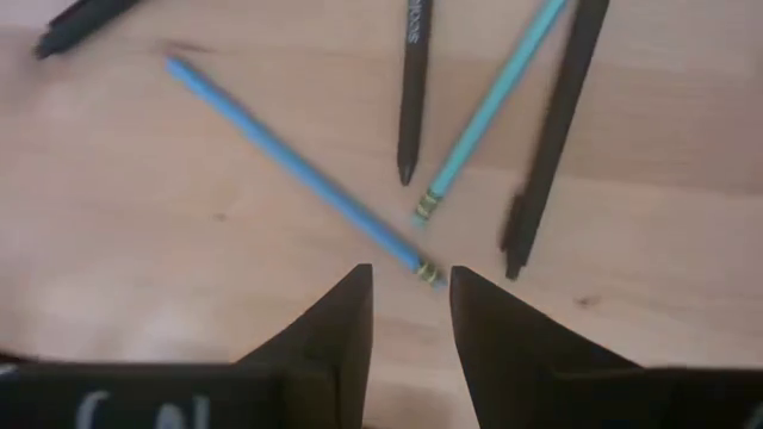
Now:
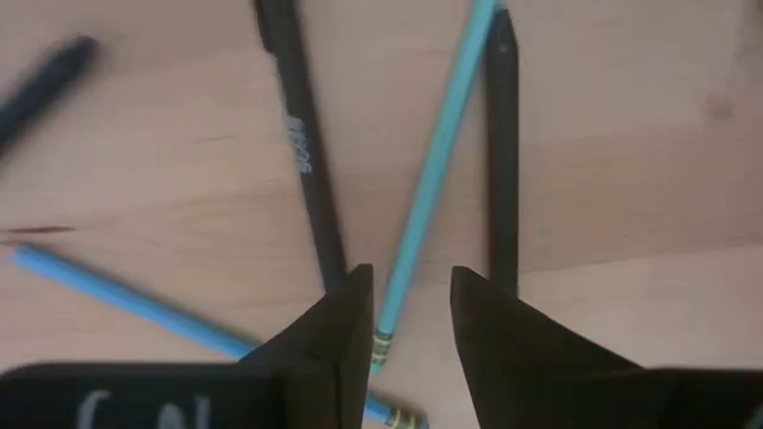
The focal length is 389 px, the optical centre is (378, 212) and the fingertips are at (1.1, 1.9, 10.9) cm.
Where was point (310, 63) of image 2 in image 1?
out of view
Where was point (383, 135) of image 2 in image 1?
[481, 27]
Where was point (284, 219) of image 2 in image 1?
[382, 82]
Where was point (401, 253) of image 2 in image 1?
[465, 135]
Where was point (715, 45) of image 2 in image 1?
out of view
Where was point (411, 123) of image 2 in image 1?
[507, 22]
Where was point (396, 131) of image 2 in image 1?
[492, 26]
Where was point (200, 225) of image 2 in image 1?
[314, 72]
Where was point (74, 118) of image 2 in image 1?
out of view
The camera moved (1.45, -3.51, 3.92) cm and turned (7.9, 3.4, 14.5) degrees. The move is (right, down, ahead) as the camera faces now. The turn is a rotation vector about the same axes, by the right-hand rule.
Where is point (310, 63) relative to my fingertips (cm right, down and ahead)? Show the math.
Same point in image 1: out of view, so can't triangulate
Depth ~ 13.0 cm
Right of the camera = (x - centre x) * depth / focal length = (310 - 378) * 13.0 / 389 = -2.3 cm
Down from the camera = (y - centre y) * depth / focal length = (63 - 212) * 13.0 / 389 = -5.0 cm
Offset = (right, down, depth) - fingertips = (-2.3, -5.0, 13.0) - (1.1, 1.9, 10.9) = (-3.4, -6.9, 2.1) cm
Between the fingers? no
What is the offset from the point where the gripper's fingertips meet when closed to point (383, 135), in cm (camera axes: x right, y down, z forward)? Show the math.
Same point in image 1: (481, 27)
Lens distortion: small
Corrected for the turn = (481, 27) rotated by (-7.9, -3.4, -14.5) degrees = (412, 75)
Disparity in y = 75 - 135 = -60 px
Pixels from centre = 75 - 212 = -137 px
Depth = (focal length * move down - pixels from centre * move ahead) / disparity = (389 * (-3.51) - (-137) * 3.92) / (-60) = (-1365.39 - (-537.04)) / (-60) = -828.35 / (-60) = 13.8 cm
Right of the camera = (x - centre x) * depth / focal length = (383 - 378) * 13.8 / 389 = 0.2 cm
Down from the camera = (y - centre y) * depth / focal length = (135 - 212) * 13.8 / 389 = -2.7 cm
Offset = (right, down, depth) - fingertips = (0.2, -2.7, 13.8) - (1.1, 1.9, 10.9) = (-0.9, -4.6, 2.9) cm
Between the fingers? no
